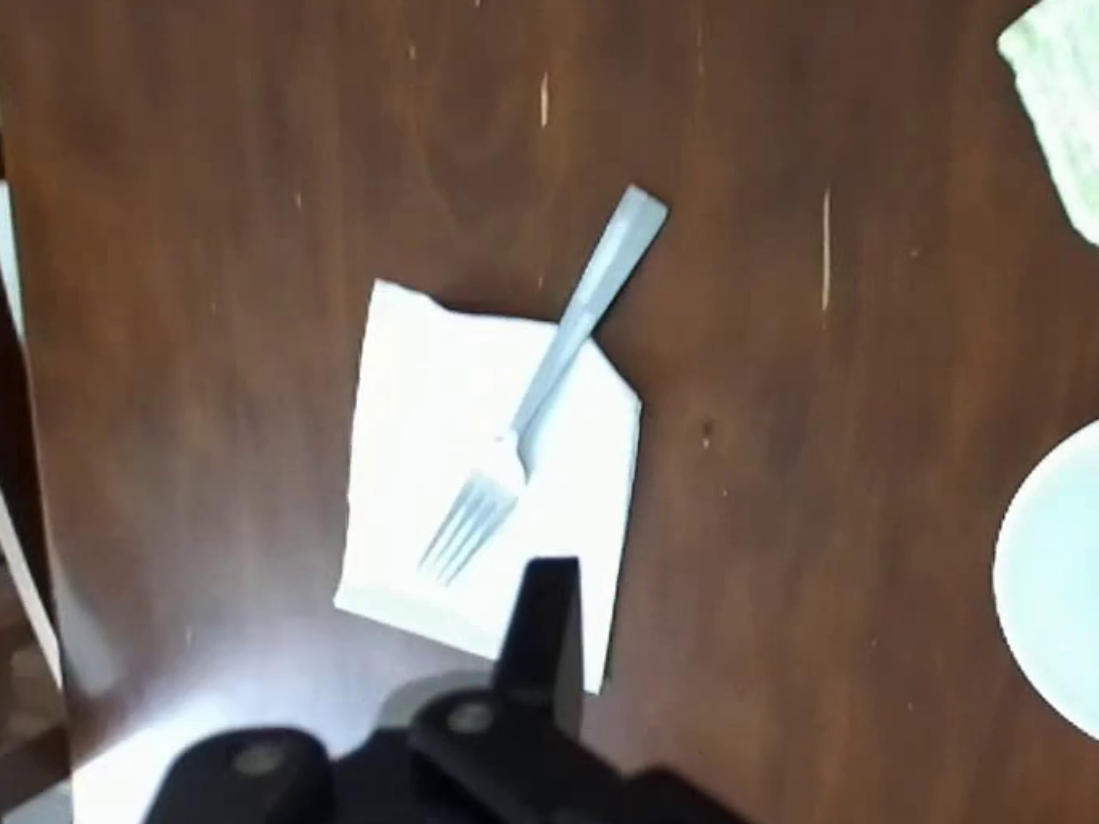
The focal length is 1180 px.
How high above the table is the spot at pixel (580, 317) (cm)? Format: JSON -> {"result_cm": 0.0}
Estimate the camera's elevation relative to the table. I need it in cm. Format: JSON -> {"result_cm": 44.7}
